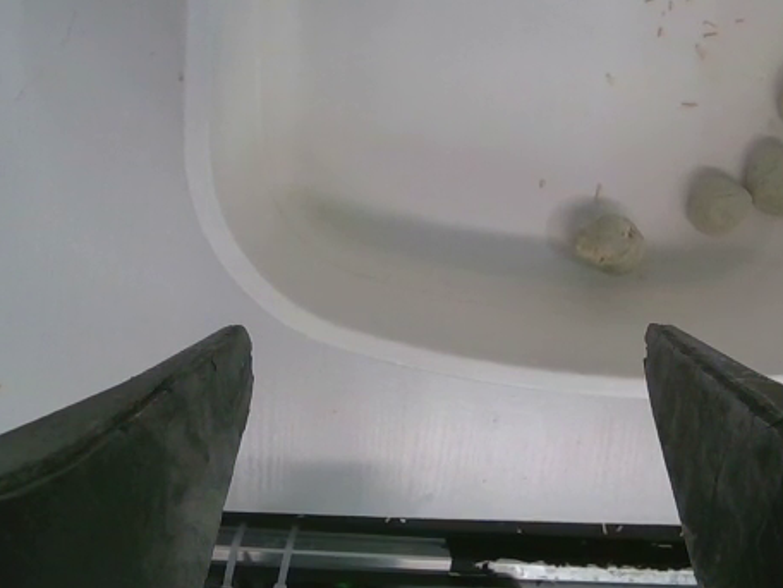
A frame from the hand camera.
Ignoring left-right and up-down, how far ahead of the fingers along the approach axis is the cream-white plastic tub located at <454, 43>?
21.0 cm
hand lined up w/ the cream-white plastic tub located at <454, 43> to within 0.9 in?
nope
